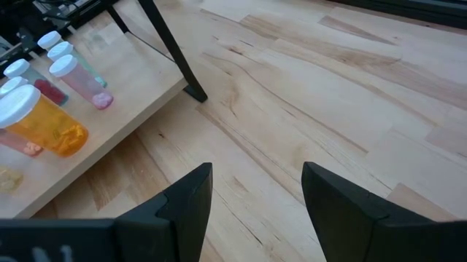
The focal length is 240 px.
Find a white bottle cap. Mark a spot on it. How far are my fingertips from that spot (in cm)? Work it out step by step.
Where the fingertips would meet: pixel (257, 172), depth: about 10.9 cm
White bottle cap: pixel (63, 65), depth: about 23.5 cm
Ahead = object depth - fingertip depth = 23.5 - 10.9 = 12.6 cm
Right of the fingertips: about -18.1 cm
Down from the fingertips: about -8.5 cm
Total distance = sqrt(ahead^2 + right^2 + down^2) = sqrt(12.6^2 + (-18.1)^2 + (-8.5)^2) = 23.6 cm
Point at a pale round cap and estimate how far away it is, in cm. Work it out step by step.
Pixel: (47, 41)
Edges: (41, 46), (57, 32)
Size in pixels = sqrt((57 - 41)^2 + (46 - 32)^2) = 21 px
True size: about 3.3 cm
Depth = focal length * true size / size in pixels = 240 * 3.3 / 21 = 37.7 cm
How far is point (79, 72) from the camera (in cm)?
24.6
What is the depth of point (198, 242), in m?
0.084
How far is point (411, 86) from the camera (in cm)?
22.3
